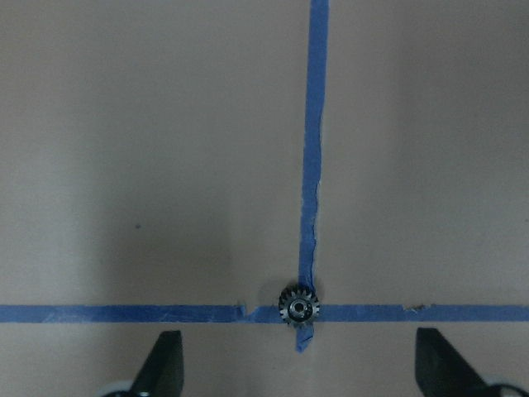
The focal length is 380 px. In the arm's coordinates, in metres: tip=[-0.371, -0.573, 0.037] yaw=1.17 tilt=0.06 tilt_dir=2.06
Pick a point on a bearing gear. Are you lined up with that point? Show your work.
Bearing gear: at (298, 301)
Where the gripper would land: (287, 301)
Gap right in the picture ≈ 0.005 m
Gap up in the picture ≈ 0.000 m
Picture right, in the arm's axes = (cos(yaw), sin(yaw)) = (cos(1.17), sin(1.17)) = (0.390, 0.921)
Picture up, in the arm's axes = (-sin(yaw), cos(yaw)) = (-0.921, 0.390)
Move = gap right × picture right + gap up × picture up = 0.005 × (0.390, 0.921) + 0.000 × (-0.921, 0.390) = (0.002, 0.005) m
New position = tip + move = (-0.371, -0.573) + (0.002, 0.005) = (-0.369, -0.568) m
Distance to move = √(0.002² + 0.005²) = 0.005 m
Lined up (within 0.02 m)? 0.005 < 0.02, so yes
